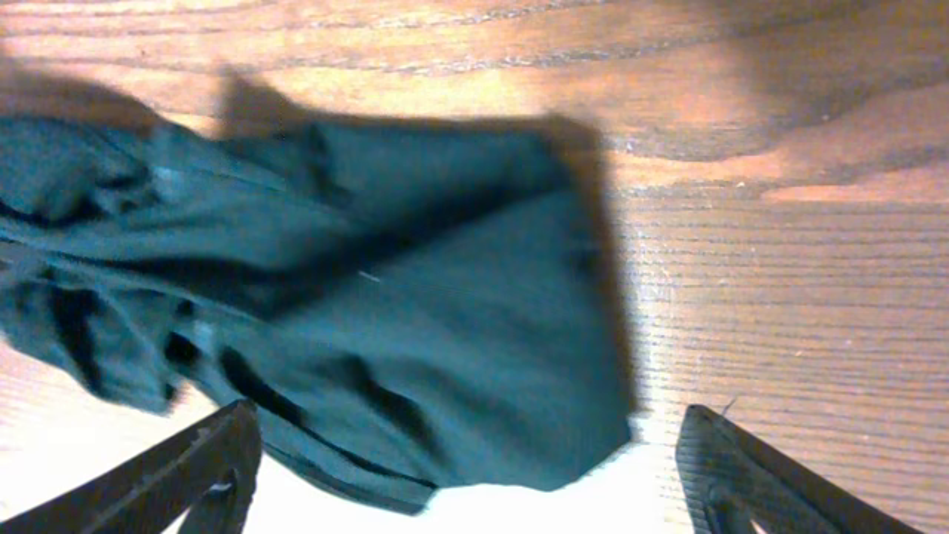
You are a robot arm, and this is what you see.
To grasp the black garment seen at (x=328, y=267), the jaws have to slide left.
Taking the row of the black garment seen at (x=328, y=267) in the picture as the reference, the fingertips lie below it.
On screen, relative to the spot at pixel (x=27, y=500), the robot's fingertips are higher.
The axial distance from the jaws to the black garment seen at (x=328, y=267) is 116 mm.
